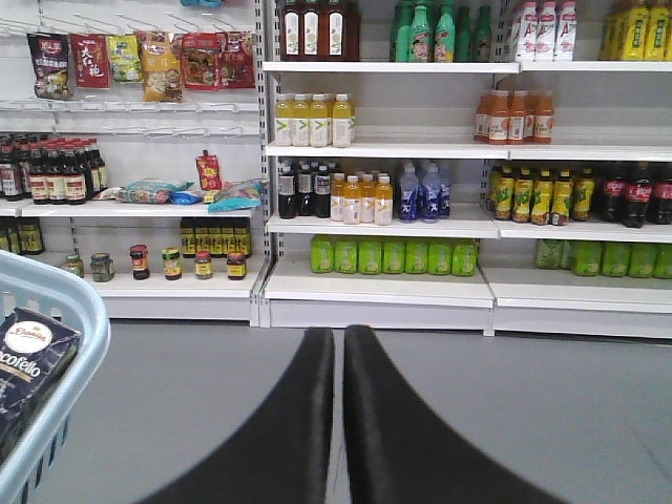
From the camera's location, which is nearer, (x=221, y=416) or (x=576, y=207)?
(x=221, y=416)

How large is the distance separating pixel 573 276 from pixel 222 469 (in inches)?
91.54

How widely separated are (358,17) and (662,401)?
5.445 ft

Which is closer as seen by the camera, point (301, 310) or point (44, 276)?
point (44, 276)

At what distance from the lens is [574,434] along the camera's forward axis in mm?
1471

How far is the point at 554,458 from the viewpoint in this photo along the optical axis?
4.571 feet

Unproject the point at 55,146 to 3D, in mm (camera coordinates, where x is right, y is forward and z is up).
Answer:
(-1115, 2103, 356)

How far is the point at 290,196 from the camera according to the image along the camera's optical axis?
2.05 meters

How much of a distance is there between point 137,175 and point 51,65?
0.54 metres

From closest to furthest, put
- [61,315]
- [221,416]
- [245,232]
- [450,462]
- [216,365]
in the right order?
[450,462] < [61,315] < [221,416] < [216,365] < [245,232]

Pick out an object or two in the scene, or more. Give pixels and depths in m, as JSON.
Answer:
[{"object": "cookies", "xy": [30, 362], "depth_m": 0.293}]

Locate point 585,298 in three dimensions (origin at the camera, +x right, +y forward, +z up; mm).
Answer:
(952, 1974, -241)

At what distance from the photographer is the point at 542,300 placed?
1968 mm

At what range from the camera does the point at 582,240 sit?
2096 mm

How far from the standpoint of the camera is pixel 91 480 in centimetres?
135.3

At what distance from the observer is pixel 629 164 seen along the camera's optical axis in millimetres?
2027

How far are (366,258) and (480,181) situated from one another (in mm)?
587

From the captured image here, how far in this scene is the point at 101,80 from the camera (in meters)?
2.16
